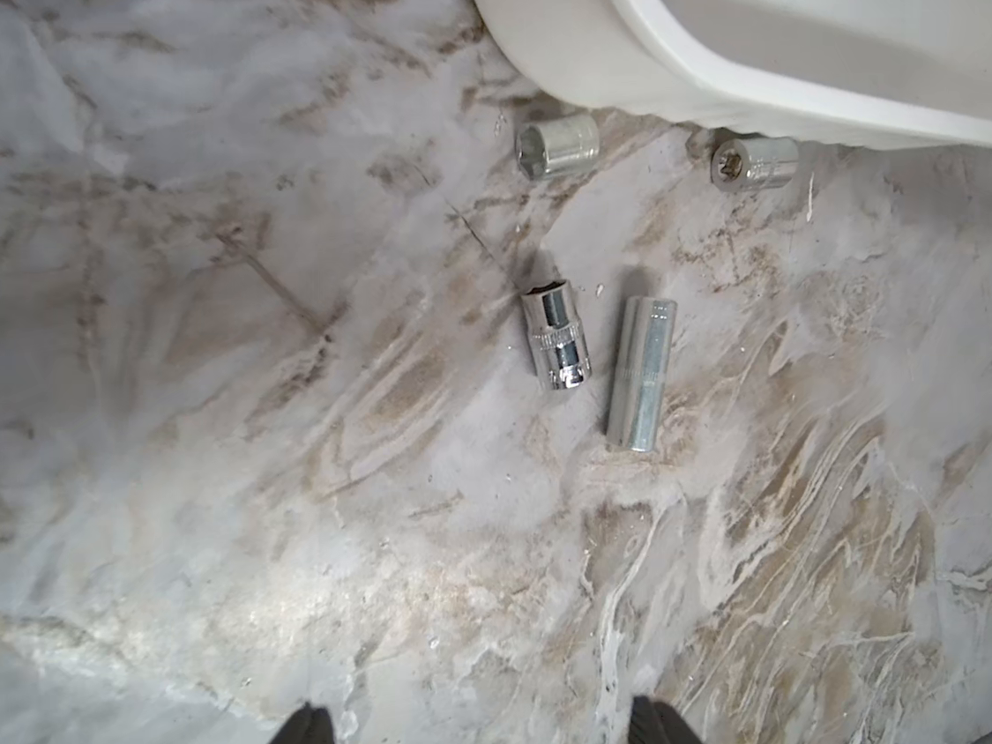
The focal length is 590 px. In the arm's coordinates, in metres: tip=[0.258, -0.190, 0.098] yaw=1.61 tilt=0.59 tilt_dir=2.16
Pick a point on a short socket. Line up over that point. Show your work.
Short socket: at (551, 313)
Where the gripper would land: (337, 540)
Error right in the picture ≈ 0.060 m
Error up in the picture ≈ 0.060 m
Picture right, in the arm's axes = (cos(yaw), sin(yaw)) = (cos(1.61), sin(1.61)) = (-0.039, 0.999)
Picture up, in the arm's axes = (-sin(yaw), cos(yaw)) = (-0.999, -0.039)
Move = error right * picture right + error up * picture up = 0.060 * (-0.039, 0.999) + 0.060 * (-0.999, -0.039) = (-0.062, 0.058) m
Target = tip + move = (0.258, -0.190) + (-0.062, 0.058) = (0.196, -0.132) m
Distance to move = sqrt((-0.062)^2 + 0.058^2) = 0.085 m
Lined up to begin with (within 0.02 m)? 0.085 >= 0.02, so no
